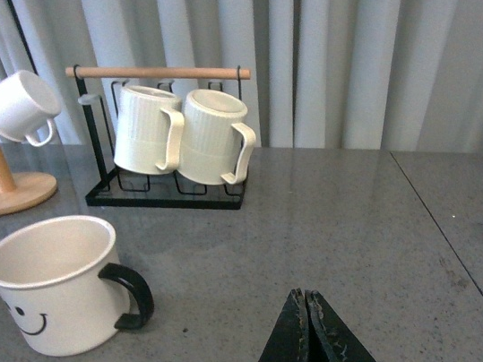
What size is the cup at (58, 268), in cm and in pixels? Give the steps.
Actual span ≈ 12.2 cm
Edge pixels: (32, 224), (103, 342)
Apparent span = √((103 − 32)² + (342 − 224)²) = 138 px
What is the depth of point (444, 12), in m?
0.592
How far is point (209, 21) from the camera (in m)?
0.634
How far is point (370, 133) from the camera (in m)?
0.719
